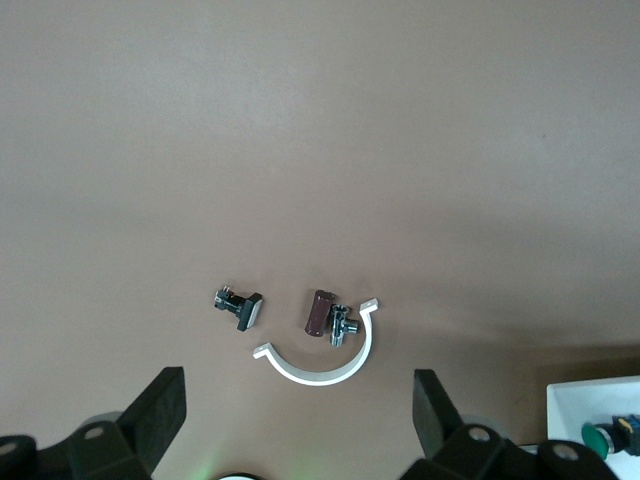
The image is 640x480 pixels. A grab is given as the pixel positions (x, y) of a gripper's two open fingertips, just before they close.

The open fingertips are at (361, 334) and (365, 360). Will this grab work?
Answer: No

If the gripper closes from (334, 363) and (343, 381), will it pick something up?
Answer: Yes

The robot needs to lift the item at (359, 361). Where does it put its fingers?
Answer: [[337, 354], [354, 382]]

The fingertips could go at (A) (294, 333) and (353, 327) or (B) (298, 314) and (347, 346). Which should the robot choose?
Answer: B

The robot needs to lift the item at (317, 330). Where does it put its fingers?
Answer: [[313, 340], [345, 296]]

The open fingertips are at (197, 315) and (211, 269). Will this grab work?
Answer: No

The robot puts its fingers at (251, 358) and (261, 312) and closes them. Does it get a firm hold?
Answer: No

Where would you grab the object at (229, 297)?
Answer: [[231, 322], [255, 282]]

